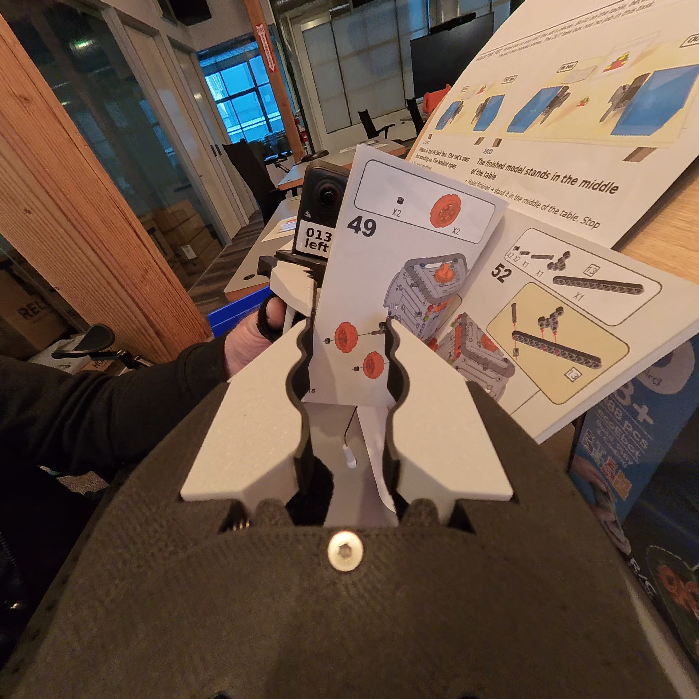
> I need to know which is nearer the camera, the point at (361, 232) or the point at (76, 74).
point at (361, 232)
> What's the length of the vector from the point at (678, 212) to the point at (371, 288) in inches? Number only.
4
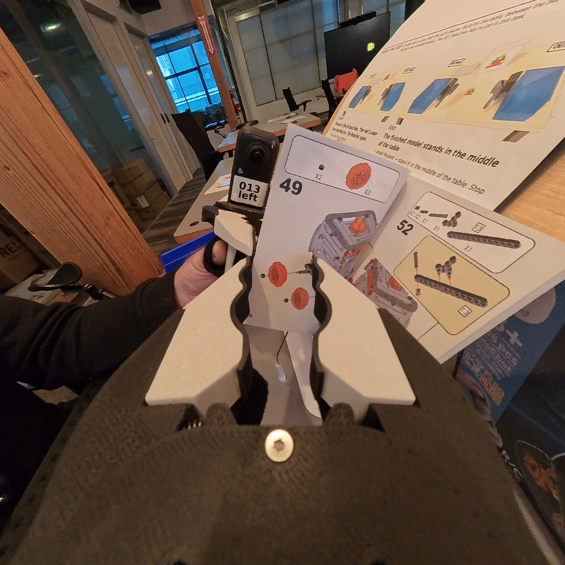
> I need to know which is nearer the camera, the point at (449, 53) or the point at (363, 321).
point at (363, 321)
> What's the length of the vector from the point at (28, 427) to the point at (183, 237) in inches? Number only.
23
